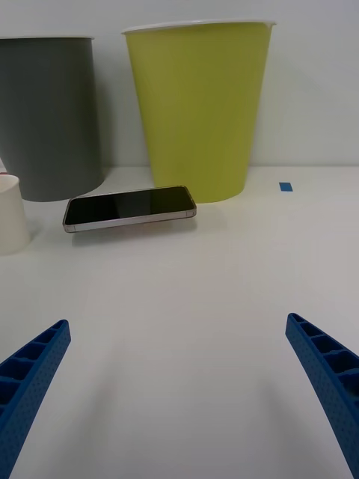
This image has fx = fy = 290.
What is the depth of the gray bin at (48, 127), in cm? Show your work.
Real size ~ 22.7 cm
Edge pixels: (41, 37), (54, 200)
Size in the image = sqrt((54 - 41)**2 + (200 - 37)**2) = 164 px
Depth = focal length * real size / size in the image = 290 * 22.7 / 164 = 40.1 cm
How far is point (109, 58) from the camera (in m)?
0.52
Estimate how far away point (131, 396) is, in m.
0.20
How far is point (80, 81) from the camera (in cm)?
42.5
